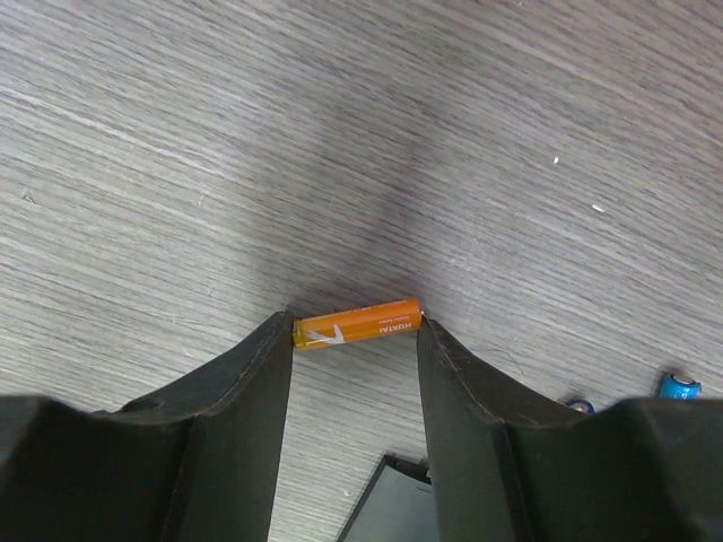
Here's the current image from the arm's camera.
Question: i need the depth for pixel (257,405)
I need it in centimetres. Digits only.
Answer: 8.8

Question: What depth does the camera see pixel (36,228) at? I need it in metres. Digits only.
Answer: 0.139

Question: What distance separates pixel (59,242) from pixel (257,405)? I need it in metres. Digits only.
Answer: 0.100

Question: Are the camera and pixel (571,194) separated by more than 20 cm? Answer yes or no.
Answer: No

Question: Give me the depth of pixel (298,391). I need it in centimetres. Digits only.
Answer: 16.0

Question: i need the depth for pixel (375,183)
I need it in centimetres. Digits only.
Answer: 13.7

